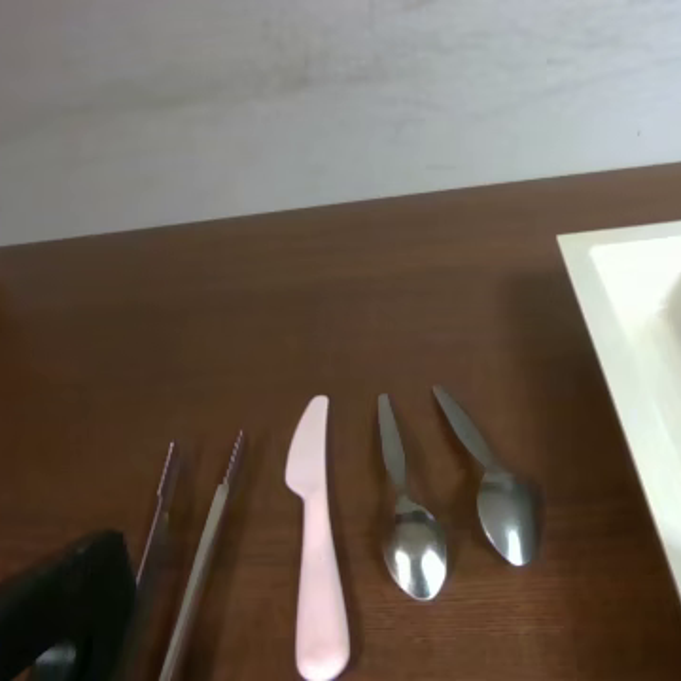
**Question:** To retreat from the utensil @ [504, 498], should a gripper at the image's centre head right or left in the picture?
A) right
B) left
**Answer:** B

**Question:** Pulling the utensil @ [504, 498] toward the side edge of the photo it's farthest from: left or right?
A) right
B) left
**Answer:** B

